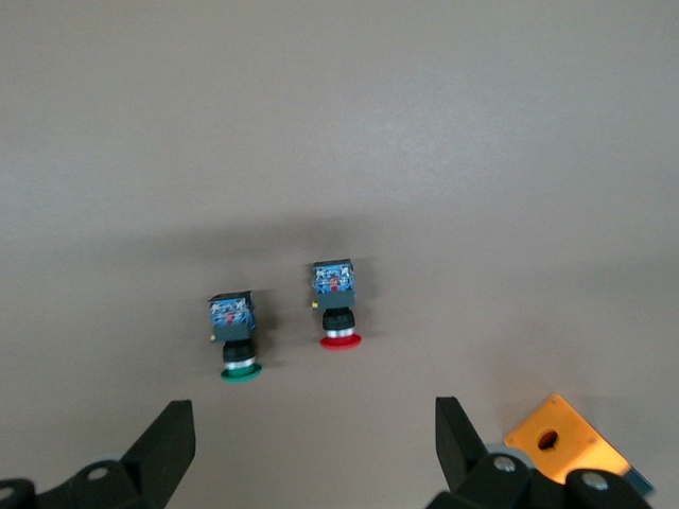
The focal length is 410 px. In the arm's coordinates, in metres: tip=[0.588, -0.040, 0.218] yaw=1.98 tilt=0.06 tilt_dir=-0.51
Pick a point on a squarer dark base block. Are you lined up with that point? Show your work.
Squarer dark base block: at (334, 280)
Where the gripper would land: (338, 289)
Gap right in the image ≈ -0.003 m
Gap up in the image ≈ 0.009 m
Image right, in the arm's axes = (cos(yaw), sin(yaw)) = (cos(1.98), sin(1.98)) = (-0.398, 0.917)
Image up, in the arm's axes = (-sin(yaw), cos(yaw)) = (-0.917, -0.398)
Move = gap right · image right + gap up · image up = -0.003 · (-0.398, 0.917) + 0.009 · (-0.917, -0.398) = (-0.007, -0.006) m
Target = tip + move = (0.588, -0.040) + (-0.007, -0.006) = (0.581, -0.046) m
Length of the move = √((-0.007)² + (-0.006)²) = 0.009 m
Lined up (within 0.02 m)? 0.009 < 0.02, so yes
